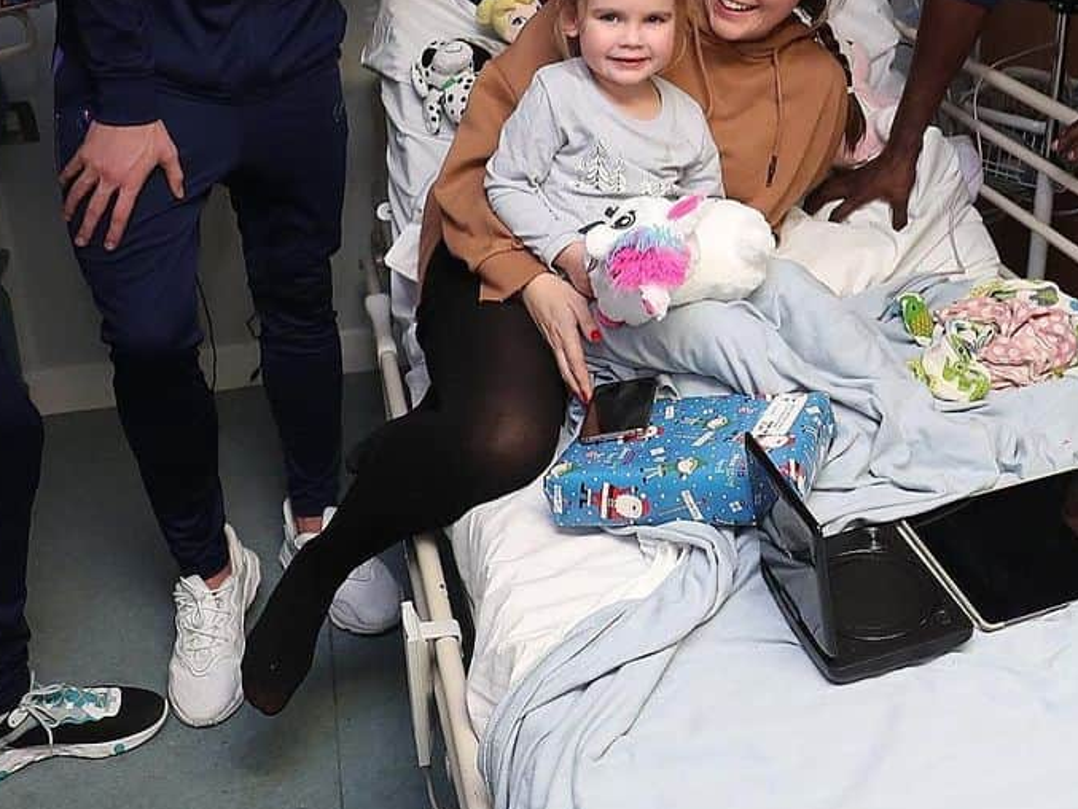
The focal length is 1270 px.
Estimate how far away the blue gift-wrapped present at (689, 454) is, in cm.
152.1
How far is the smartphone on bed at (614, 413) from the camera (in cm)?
170.2
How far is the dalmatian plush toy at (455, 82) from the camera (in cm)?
227.9
